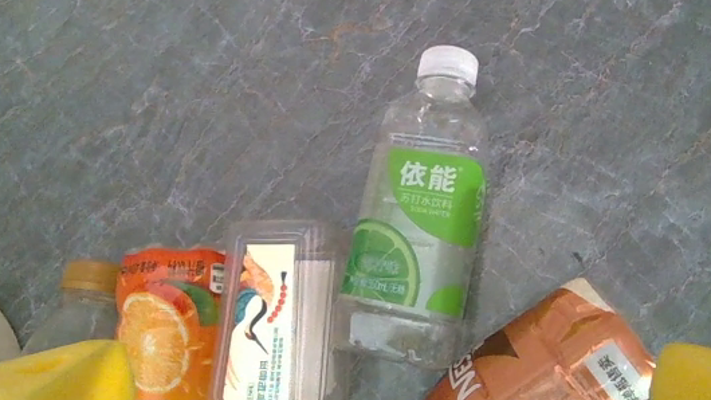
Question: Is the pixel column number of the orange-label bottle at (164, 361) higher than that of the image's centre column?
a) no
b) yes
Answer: a) no

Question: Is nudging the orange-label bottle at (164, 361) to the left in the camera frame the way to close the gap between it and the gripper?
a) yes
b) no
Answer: b) no

